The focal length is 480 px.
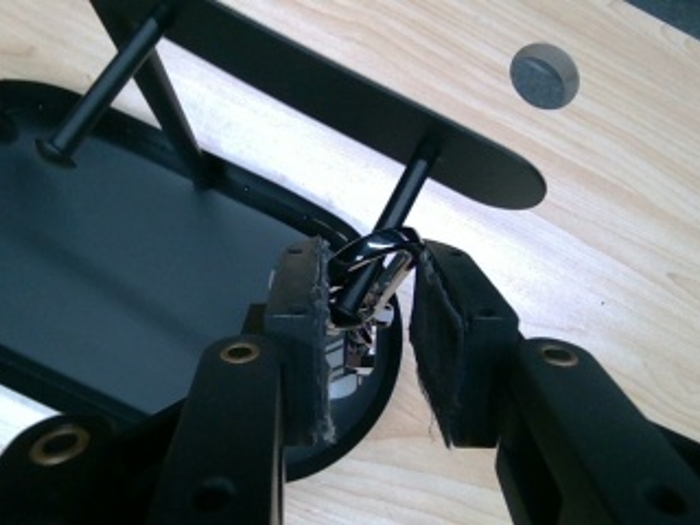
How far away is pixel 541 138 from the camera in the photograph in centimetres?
32.3

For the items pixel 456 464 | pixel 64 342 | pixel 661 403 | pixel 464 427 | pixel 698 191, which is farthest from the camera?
pixel 698 191

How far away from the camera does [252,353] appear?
7.1 centimetres

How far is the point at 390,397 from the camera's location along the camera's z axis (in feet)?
0.932

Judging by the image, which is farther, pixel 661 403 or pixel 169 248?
pixel 661 403

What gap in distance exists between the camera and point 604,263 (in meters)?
0.317

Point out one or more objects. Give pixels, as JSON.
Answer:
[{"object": "shiny metal ring", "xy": [372, 257]}]

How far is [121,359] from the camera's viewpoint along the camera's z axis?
10.36 inches

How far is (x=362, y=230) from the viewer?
296 mm

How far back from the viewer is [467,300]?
0.080 meters

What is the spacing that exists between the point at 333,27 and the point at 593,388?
0.999 ft

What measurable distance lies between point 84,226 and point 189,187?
64 mm

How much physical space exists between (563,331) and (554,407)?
0.880 feet

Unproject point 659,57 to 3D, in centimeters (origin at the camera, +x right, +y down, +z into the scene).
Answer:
(22.0, -14.6, 34.5)

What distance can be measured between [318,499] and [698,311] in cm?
27.4

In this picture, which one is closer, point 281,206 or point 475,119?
point 281,206

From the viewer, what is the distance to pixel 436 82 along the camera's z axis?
12.51 inches

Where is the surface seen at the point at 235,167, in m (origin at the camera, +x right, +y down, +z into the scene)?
(-0.067, -0.055, 0.274)
